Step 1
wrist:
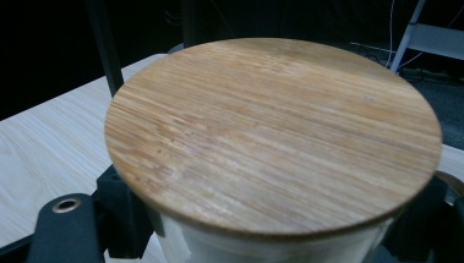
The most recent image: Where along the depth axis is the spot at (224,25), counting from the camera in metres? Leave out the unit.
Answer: 1.63
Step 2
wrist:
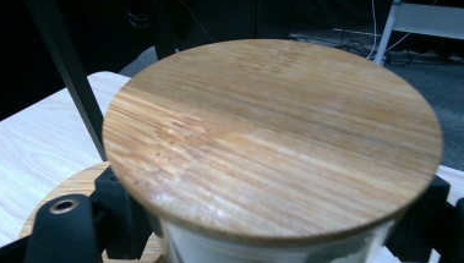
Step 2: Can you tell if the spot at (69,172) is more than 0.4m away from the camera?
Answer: no
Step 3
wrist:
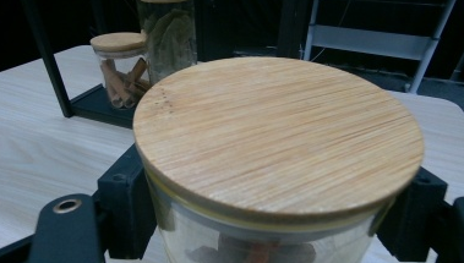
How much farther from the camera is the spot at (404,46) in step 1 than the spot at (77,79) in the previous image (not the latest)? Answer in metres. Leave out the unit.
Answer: 1.44
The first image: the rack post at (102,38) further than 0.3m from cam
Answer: no
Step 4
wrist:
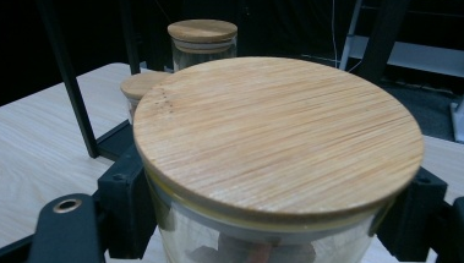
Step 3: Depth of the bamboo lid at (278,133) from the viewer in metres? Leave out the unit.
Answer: 0.06
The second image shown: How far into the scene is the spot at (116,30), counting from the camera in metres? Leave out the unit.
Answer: 1.35
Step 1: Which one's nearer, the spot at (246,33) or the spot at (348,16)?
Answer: spot at (246,33)
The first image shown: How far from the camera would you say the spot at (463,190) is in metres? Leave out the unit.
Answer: 0.30
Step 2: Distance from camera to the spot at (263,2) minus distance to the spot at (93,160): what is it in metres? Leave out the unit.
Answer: 1.12
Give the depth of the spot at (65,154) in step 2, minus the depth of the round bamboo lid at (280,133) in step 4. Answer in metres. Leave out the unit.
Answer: 0.24
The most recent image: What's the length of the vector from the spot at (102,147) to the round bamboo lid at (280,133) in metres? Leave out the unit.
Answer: 0.34
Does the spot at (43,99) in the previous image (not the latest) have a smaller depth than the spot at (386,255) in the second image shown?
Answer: no
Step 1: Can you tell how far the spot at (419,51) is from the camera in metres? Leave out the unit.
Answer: 1.67
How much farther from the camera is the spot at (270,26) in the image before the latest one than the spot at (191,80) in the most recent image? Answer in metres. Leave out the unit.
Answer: 2.11
